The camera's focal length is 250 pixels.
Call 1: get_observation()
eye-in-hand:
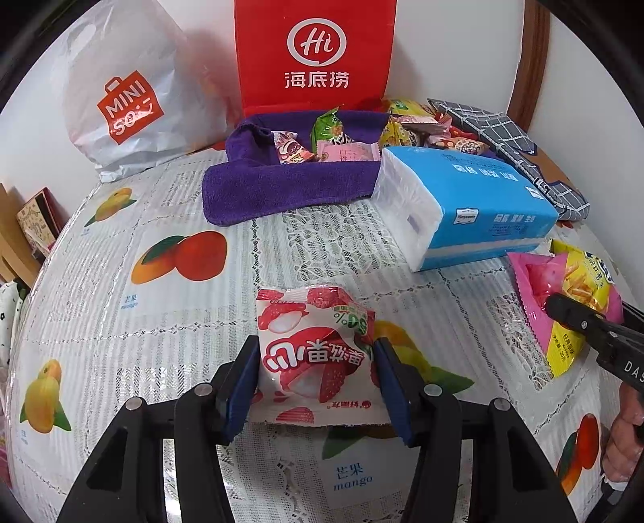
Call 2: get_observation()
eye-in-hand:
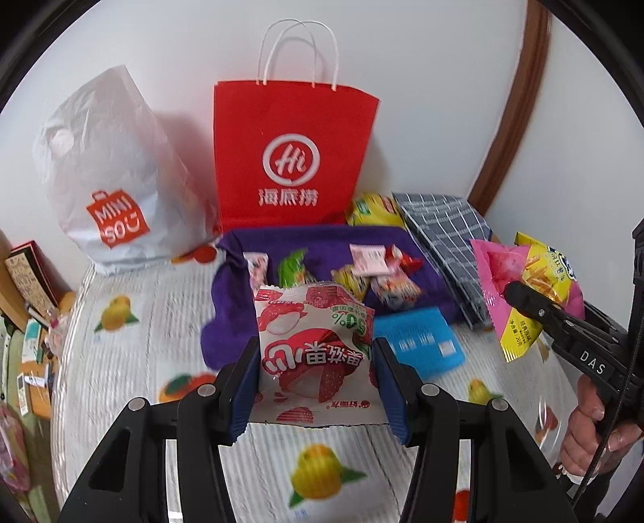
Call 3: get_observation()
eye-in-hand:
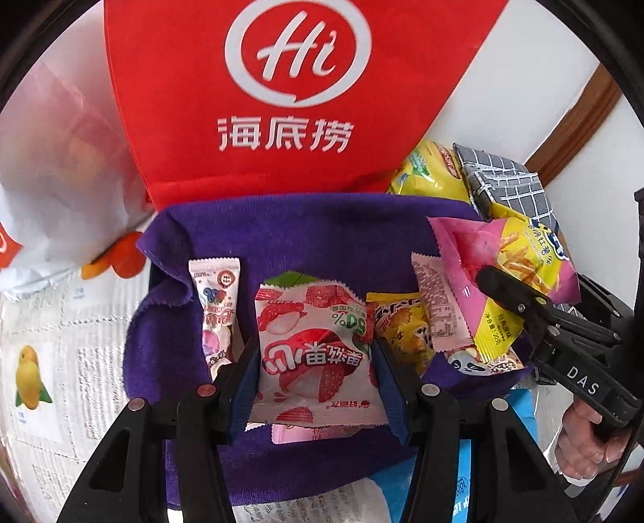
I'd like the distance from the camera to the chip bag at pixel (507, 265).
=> Roughly 0.115 m.
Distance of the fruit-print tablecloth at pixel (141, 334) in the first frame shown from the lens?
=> Roughly 0.125 m.
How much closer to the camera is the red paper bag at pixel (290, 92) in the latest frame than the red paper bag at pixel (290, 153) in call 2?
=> 0.206 m.
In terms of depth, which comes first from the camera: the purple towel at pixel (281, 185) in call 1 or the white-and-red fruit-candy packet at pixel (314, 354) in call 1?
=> The white-and-red fruit-candy packet.
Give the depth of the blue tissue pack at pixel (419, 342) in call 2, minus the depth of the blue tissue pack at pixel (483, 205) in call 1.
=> 0.135 m.
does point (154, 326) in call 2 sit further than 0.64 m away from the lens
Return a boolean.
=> False
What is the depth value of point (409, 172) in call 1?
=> Roughly 0.141 m.
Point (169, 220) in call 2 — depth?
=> Roughly 0.310 m.
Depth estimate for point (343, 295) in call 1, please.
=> Roughly 0.124 m.
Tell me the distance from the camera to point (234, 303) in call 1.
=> Roughly 0.142 m.
